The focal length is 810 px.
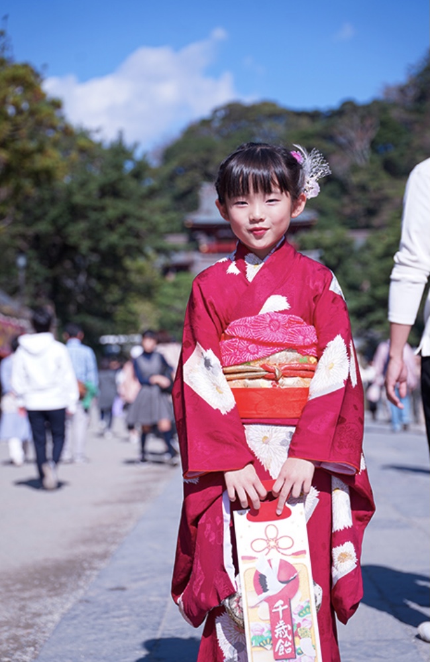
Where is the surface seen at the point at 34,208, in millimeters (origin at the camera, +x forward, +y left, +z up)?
(34062, 7565, 5112)

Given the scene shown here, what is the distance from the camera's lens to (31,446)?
1373cm

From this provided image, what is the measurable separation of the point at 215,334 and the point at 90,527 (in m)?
3.99

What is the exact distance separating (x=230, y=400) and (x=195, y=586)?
537 millimetres

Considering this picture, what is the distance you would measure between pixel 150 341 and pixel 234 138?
62.2 meters

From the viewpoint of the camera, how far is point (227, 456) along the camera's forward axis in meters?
2.24

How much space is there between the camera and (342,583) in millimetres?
2279

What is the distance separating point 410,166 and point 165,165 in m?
22.4

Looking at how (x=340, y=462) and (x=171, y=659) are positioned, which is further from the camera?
(x=171, y=659)

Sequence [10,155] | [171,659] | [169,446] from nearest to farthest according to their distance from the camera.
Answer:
[171,659]
[169,446]
[10,155]

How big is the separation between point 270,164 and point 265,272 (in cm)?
33

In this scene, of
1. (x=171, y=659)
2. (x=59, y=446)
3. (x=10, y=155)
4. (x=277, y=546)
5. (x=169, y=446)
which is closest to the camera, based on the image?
(x=277, y=546)

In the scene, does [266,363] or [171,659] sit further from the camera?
[171,659]

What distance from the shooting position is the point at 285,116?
7650 centimetres

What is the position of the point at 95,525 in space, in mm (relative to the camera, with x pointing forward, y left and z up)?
(6082, 896, -1452)

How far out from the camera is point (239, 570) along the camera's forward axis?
221cm

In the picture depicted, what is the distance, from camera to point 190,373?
2381 mm

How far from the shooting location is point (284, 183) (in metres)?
2.46

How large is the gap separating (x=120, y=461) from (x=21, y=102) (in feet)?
28.6

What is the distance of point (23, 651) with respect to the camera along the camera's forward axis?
10.7 ft

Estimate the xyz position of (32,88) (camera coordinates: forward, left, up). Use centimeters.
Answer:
(1652, 369, 491)

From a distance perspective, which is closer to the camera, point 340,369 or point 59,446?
point 340,369

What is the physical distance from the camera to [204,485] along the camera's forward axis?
7.66 ft
